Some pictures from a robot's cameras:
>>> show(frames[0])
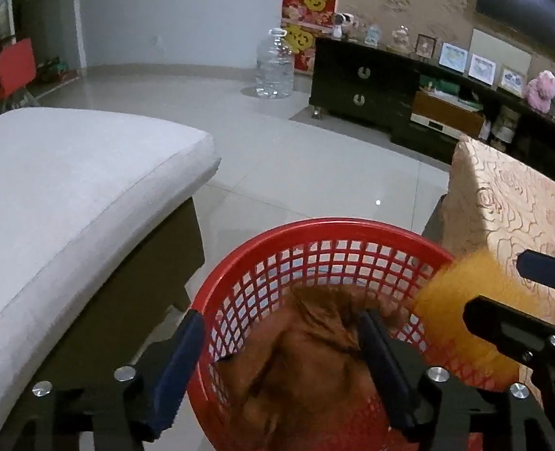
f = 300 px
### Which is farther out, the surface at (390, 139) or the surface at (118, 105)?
surface at (118, 105)

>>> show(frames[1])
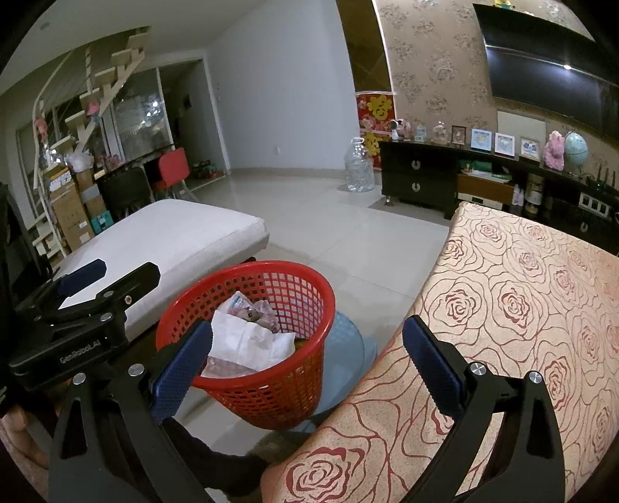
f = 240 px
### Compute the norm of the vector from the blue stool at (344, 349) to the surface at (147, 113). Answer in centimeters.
368.4

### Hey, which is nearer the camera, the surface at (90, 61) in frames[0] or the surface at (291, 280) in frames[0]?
surface at (291, 280) in frames[0]

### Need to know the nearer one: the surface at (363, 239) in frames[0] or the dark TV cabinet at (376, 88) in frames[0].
surface at (363, 239) in frames[0]

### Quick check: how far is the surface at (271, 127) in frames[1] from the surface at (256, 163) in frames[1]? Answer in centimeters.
63.7

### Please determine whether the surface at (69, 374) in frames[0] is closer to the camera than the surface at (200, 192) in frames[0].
yes

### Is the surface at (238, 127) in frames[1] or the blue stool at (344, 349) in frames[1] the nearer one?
blue stool at (344, 349) in frames[1]

